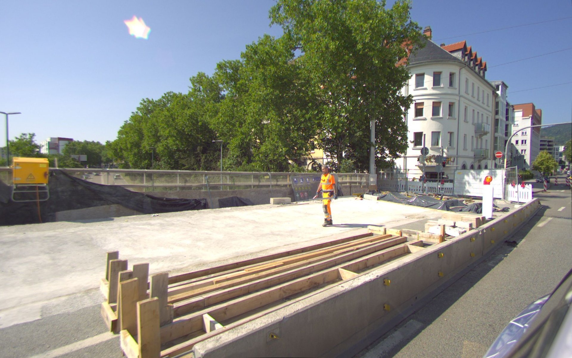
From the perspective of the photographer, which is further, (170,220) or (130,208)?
(130,208)

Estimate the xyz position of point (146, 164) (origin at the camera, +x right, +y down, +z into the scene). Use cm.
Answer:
(-3103, -248, 6746)

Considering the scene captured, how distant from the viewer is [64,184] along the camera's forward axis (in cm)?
884

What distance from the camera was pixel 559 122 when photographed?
25768 millimetres

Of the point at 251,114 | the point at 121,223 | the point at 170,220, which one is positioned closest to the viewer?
the point at 121,223

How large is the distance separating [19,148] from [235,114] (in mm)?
31225

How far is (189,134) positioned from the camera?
40389 millimetres

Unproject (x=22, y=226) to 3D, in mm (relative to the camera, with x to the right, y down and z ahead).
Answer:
(-6404, 1197, 7283)

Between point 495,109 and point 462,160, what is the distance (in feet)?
60.5

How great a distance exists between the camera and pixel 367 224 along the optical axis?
30.9ft

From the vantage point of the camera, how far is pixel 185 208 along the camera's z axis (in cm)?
1158

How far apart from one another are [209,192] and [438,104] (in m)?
32.3

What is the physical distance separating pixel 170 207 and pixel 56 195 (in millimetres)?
3510

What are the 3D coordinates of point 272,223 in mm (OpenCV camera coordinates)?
(-285, 1381, 8927)

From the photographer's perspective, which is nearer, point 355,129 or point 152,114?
point 355,129

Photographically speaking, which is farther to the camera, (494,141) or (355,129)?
(494,141)

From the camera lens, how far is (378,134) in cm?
2578

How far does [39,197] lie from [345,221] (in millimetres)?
9100

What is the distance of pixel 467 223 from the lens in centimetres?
689

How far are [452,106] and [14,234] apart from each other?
40643 millimetres

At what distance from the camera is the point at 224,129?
1216 inches

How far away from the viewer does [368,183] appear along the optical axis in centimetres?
2169

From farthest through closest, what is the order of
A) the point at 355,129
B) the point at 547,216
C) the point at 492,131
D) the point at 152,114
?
the point at 152,114 → the point at 492,131 → the point at 355,129 → the point at 547,216
